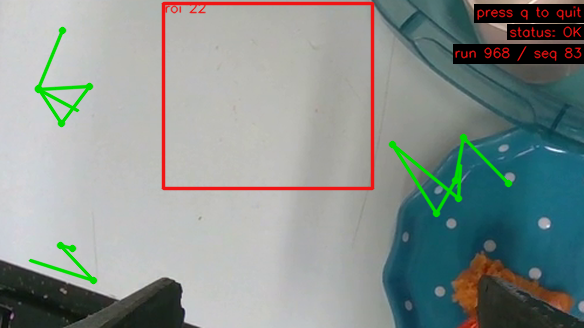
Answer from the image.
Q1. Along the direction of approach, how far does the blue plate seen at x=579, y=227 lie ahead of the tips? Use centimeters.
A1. 12.0 cm.

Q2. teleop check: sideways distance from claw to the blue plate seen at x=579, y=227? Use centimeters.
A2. 15.8 cm to the right.

